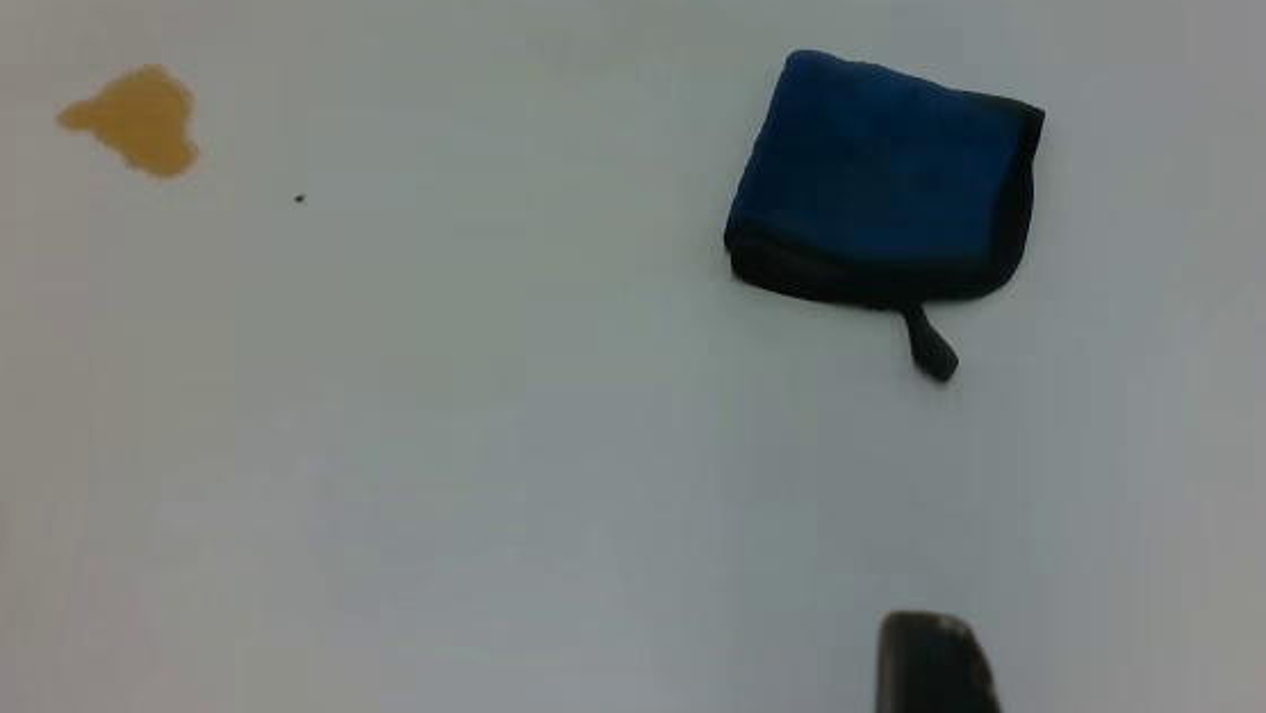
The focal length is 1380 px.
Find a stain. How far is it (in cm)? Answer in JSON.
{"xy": [137, 121], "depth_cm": 60.7}
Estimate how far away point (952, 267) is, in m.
0.55
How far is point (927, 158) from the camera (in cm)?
57.4
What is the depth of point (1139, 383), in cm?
53.9
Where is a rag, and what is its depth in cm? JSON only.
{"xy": [880, 206], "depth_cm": 56.2}
